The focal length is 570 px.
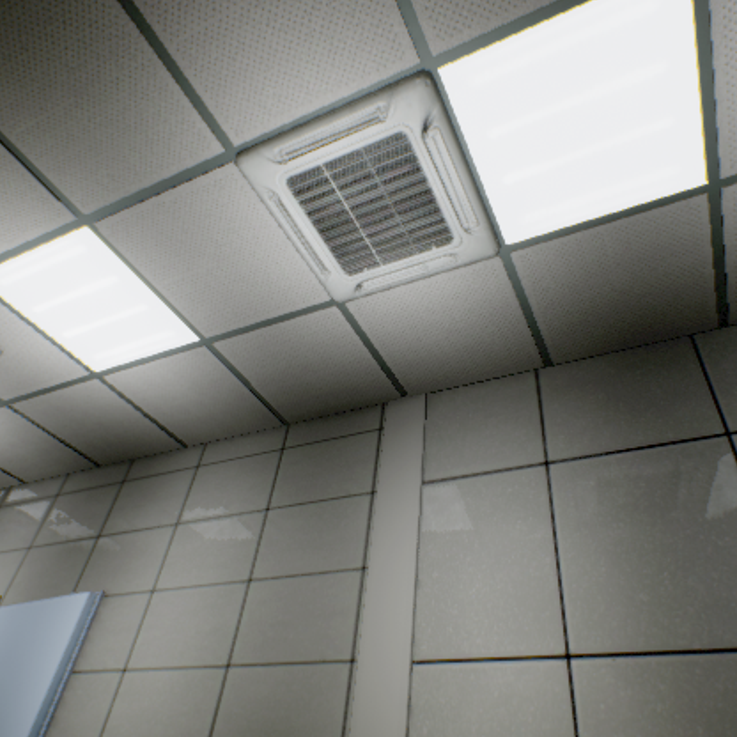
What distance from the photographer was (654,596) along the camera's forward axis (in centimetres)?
250

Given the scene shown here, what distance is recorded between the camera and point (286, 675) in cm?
312

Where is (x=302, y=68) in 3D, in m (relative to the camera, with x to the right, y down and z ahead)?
(-0.27, -1.25, 2.36)

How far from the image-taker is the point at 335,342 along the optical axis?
363 cm

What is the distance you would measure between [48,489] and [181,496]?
1.78 m

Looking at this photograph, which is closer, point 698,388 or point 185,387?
point 698,388

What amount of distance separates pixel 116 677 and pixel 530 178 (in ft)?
12.5

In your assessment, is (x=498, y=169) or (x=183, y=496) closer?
(x=498, y=169)

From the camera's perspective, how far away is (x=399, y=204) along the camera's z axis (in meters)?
2.73

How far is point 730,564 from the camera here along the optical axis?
2433mm

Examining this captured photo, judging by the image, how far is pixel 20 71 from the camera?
8.32ft

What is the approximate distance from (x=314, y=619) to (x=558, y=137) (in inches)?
111

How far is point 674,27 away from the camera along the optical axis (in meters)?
2.06

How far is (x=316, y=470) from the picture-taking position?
397 cm

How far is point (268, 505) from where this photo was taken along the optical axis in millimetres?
3974

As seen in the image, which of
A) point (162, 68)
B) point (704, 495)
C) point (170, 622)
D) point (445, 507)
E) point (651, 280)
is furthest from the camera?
point (170, 622)

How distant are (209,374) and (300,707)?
7.02 ft

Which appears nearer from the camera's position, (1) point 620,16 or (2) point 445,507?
(1) point 620,16

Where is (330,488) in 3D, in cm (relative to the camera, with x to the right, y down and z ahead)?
(-24, 79, 381)

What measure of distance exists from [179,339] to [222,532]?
1.37 m

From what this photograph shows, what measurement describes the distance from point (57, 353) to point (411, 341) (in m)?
2.47

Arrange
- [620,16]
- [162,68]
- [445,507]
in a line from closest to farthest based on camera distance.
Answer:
[620,16] → [162,68] → [445,507]

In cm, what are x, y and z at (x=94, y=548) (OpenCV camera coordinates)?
(-212, 140, 456)
